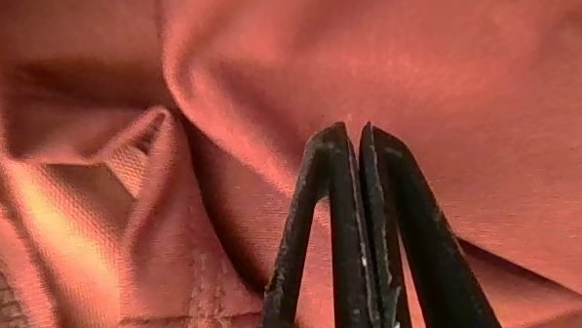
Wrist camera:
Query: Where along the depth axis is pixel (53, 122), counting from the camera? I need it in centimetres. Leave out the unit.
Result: 16.0
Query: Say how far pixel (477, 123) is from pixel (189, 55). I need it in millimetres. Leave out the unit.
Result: 73
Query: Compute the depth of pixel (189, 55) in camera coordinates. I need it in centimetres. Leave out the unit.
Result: 15.4
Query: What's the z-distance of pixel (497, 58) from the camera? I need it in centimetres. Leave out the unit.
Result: 14.9
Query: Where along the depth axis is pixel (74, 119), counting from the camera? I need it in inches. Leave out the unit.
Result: 6.3
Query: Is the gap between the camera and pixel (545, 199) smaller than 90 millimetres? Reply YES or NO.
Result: NO
